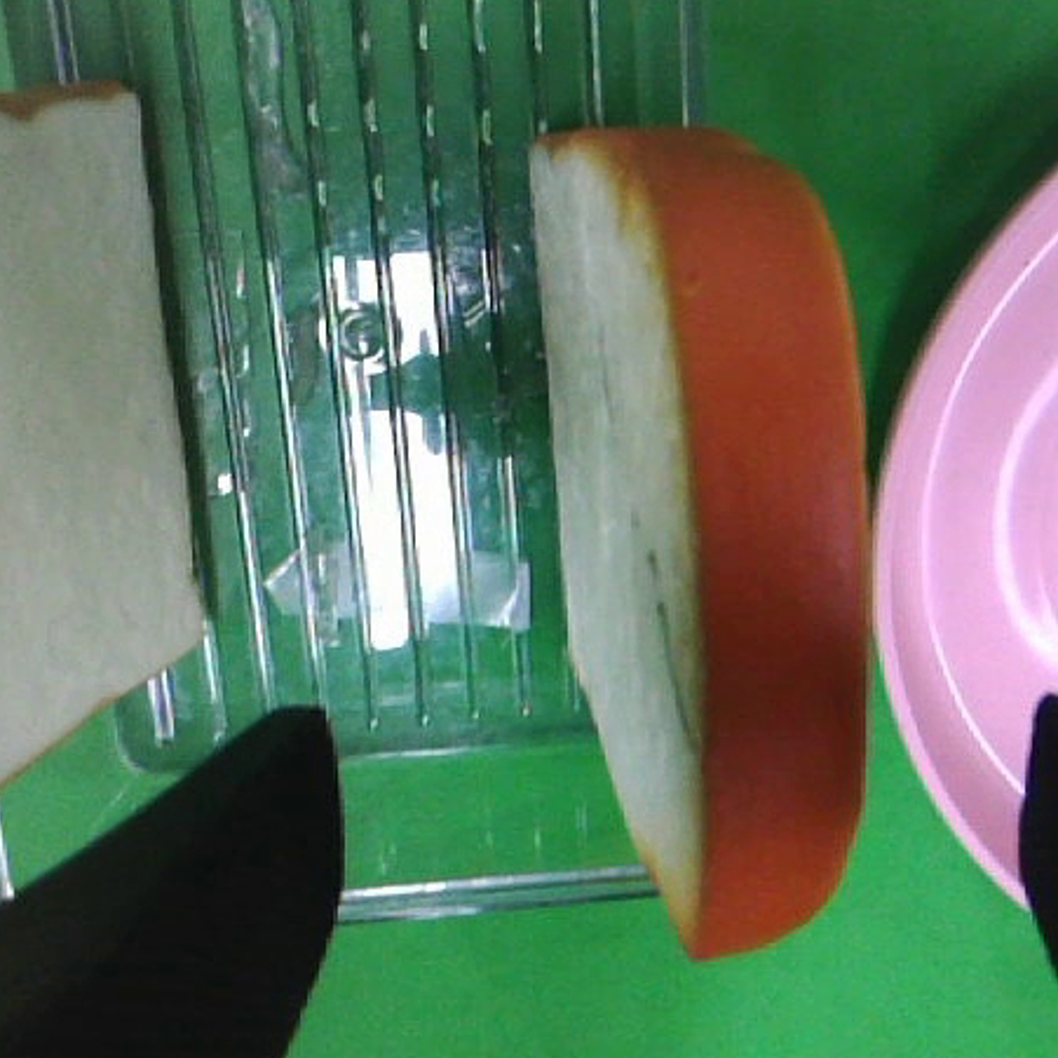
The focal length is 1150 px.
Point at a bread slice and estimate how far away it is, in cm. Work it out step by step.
Position in the image: (64, 594)
Edge pixels: (66, 92), (66, 730)
Span in the image = 730 - 92 = 638 px
True span ≈ 10.7 cm
Depth = focal length · true span / span in the image = 1150 · 10.7 / 638 = 19.3 cm
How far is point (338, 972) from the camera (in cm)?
27.3
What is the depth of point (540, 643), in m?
0.258
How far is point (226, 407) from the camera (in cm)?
23.9
